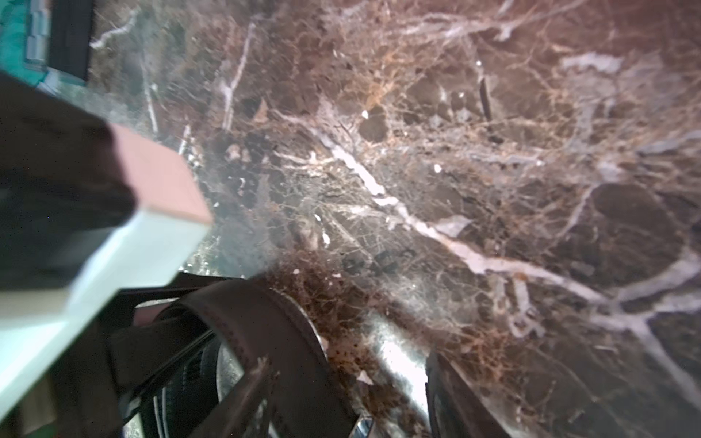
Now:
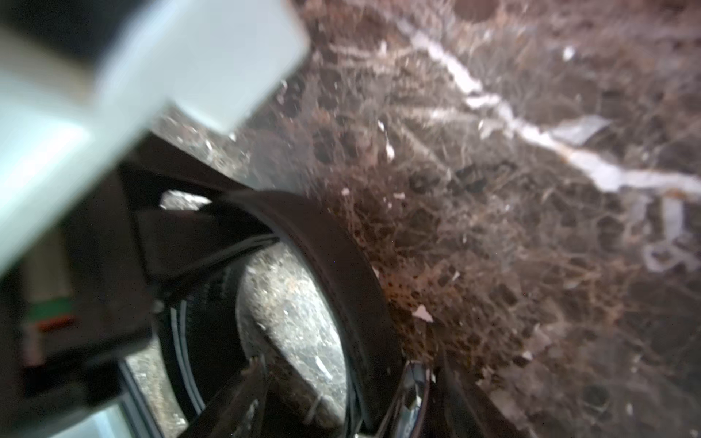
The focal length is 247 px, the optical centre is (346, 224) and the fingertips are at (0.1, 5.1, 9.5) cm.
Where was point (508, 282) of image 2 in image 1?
[423, 348]
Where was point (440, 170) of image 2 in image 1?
[363, 255]
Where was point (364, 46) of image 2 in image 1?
[300, 154]
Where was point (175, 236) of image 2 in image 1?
[143, 345]
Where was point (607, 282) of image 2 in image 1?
[489, 346]
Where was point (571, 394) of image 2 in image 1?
out of view
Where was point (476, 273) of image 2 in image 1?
[399, 341]
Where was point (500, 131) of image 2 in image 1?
[401, 225]
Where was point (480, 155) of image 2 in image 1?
[390, 243]
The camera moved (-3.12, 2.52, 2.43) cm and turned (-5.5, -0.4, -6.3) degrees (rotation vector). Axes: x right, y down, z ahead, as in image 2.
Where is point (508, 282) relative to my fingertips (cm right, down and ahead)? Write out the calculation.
In image 1: (423, 348)
Lens distortion: small
Without the rotation = (423, 348) rotated by (5.5, 0.4, 6.3) degrees = (409, 327)
Disparity in x = 409 - 508 = -99 px
Pixels from centre = 409 - 346 = 63 px
Depth = (focal length * move right - pixels from centre * move ahead) / disparity = (247 * (-3.12) - 63 * 2.43) / (-99) = (-770.64 - 153.09) / (-99) = -923.73 / (-99) = 9.3 cm
Right of the camera ≈ 6.1 cm
Down from the camera ≈ 2.0 cm
From the fingertips = (right, down, depth) - fingertips = (6.1, 2.0, 9.3) - (0.1, 5.1, 9.5) = (6.0, -3.1, -0.2) cm
Is that point where the fingertips would close? no
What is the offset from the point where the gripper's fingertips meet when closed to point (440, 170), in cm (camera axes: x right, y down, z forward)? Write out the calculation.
In image 1: (363, 255)
Lens distortion: small
Without the rotation = (363, 255) rotated by (5.5, 0.4, 6.3) degrees = (362, 233)
Disparity in x = 362 - 440 = -78 px
Pixels from centre = 362 - 346 = 16 px
Depth = (focal length * move right - pixels from centre * move ahead) / disparity = (247 * (-3.12) - 16 * 2.43) / (-78) = (-770.64 - 38.88) / (-78) = -809.52 / (-78) = 10.4 cm
Right of the camera ≈ 4.0 cm
Down from the camera ≈ -2.1 cm
From the fingertips = (right, down, depth) - fingertips = (4.0, -2.1, 10.4) - (0.1, 5.1, 9.5) = (3.9, -7.2, 0.9) cm
Is that point where the fingertips would close? no
